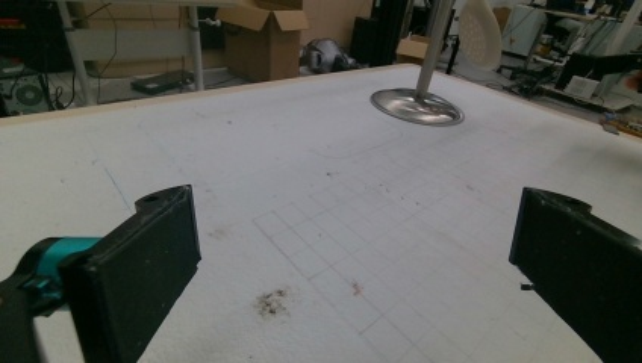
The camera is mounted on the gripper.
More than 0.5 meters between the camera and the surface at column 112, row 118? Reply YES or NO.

NO

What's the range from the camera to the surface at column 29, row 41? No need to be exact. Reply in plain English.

Approximately 1.88 meters.

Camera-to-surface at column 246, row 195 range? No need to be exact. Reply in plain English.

That's 0.28 meters.

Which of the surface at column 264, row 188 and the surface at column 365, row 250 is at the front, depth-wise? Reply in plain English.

The surface at column 365, row 250 is the nearer one.

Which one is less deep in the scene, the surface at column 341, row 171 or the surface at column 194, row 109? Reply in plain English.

The surface at column 341, row 171, it seems.

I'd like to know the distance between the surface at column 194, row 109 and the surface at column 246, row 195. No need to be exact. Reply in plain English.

0.20 meters or so.

